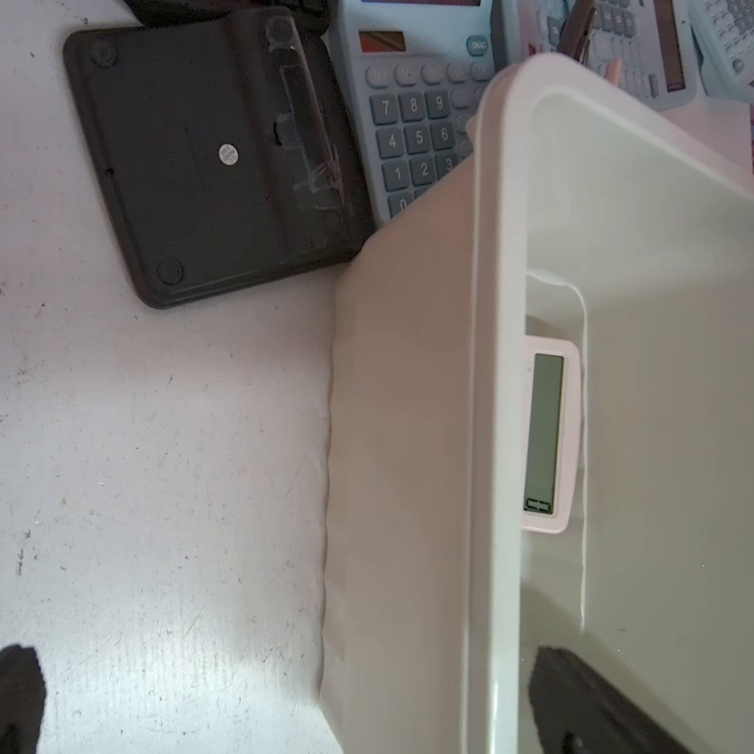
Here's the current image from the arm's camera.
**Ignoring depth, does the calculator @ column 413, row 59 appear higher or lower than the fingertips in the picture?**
The calculator @ column 413, row 59 is higher in the picture.

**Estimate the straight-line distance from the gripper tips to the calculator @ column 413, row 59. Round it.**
Close to 12 inches.

